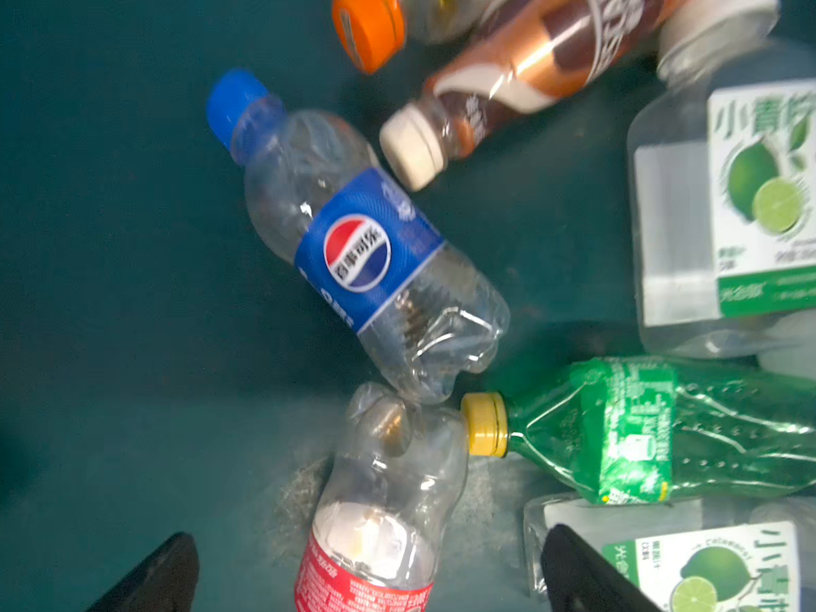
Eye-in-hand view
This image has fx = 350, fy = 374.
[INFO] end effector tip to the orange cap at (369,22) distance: 18.2 centimetres
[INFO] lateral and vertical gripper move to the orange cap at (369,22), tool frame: right 0.4 centimetres, up 13.3 centimetres
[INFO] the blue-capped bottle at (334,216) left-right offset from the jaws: left 1.0 centimetres
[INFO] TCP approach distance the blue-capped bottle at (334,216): 8.0 centimetres
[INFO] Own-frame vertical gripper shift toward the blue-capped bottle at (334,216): up
